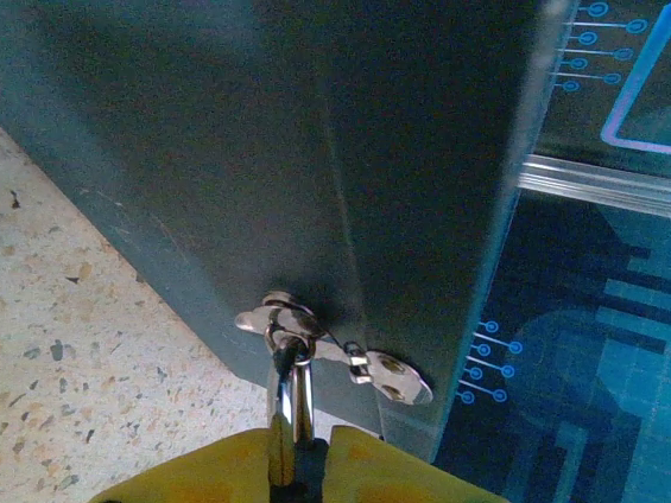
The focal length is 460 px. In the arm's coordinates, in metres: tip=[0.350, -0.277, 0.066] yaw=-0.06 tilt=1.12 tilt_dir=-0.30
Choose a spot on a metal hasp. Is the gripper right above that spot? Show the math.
Metal hasp: at (386, 374)
Spot straight below the gripper: (101, 362)
Gap right in the image ≈ 0.012 m
Gap up in the image ≈ 0.019 m, ignoring height (the point only appears below the landing spot because of the viewpoint)
Image right, in the arm's axes = (cos(yaw), sin(yaw)) = (cos(-0.06), sin(-0.06)) = (0.998, -0.060)
Image up, in the arm's axes = (-sin(yaw), cos(yaw)) = (0.060, 0.998)
Move = gap right × image right + gap up × image up = 0.012 × (0.998, -0.060) + 0.019 × (0.060, 0.998) = (0.013, 0.018) m
Target = tip + move = (0.350, -0.277) + (0.013, 0.018) = (0.363, -0.259) m
Distance to move = √(0.013² + 0.018²) = 0.022 m
Lined up (within 0.02 m)? 0.022 ≥ 0.02, so no
